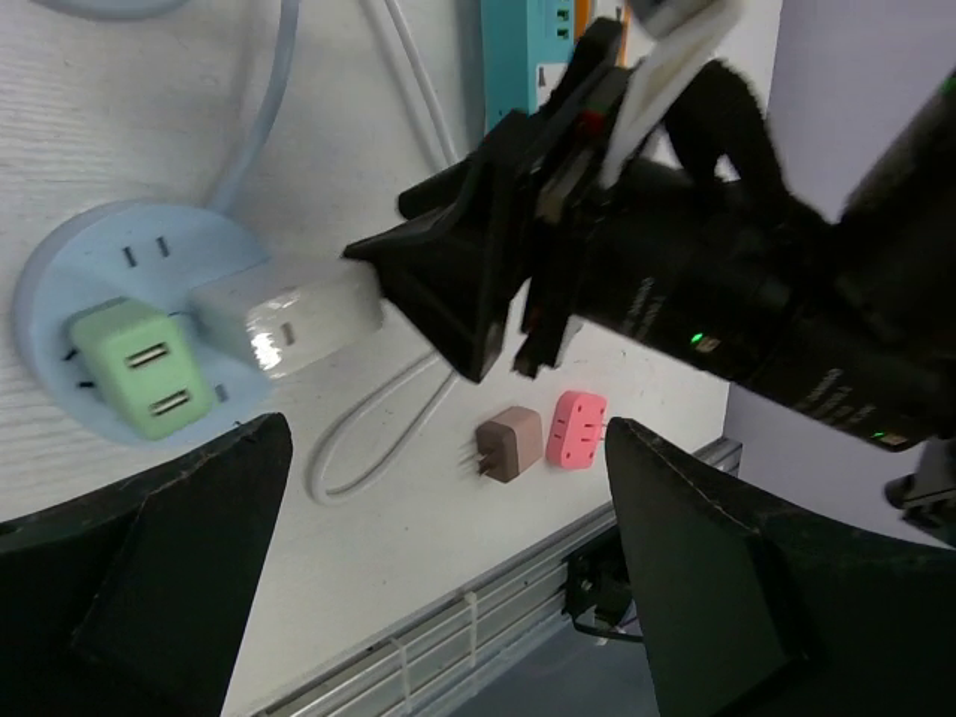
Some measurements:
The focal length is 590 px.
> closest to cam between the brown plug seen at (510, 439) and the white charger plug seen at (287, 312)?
That's the white charger plug.
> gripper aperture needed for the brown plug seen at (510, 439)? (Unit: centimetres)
4.9 centimetres or so.
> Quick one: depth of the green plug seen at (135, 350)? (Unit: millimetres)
About 212 millimetres.
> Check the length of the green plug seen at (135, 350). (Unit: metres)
That's around 0.057 metres.
